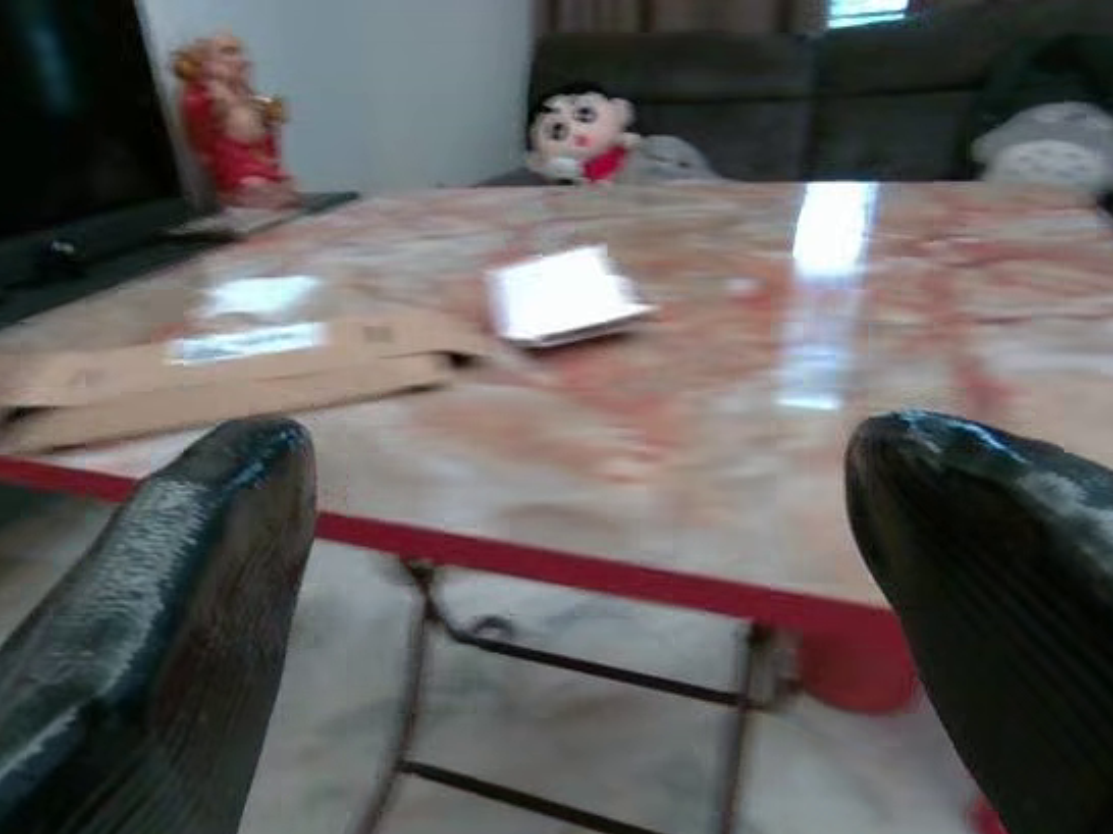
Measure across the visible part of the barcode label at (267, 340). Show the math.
Real size ~ 10.5 cm
Edges: (169, 354), (325, 333)
Size in the image = sqrt((325 - 169)**2 + (354 - 333)**2) = 157 px
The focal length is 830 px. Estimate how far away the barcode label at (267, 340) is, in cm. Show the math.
Distance from the camera = focal length * real size / size in the image = 830 * 10.5 / 157 = 55.5 cm
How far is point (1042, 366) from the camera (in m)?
0.45
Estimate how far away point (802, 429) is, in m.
0.41
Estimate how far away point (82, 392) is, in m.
0.50
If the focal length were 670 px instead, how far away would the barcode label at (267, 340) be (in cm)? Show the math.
Distance from the camera = focal length * real size / size in the image = 670 * 10.5 / 157 = 44.8 cm
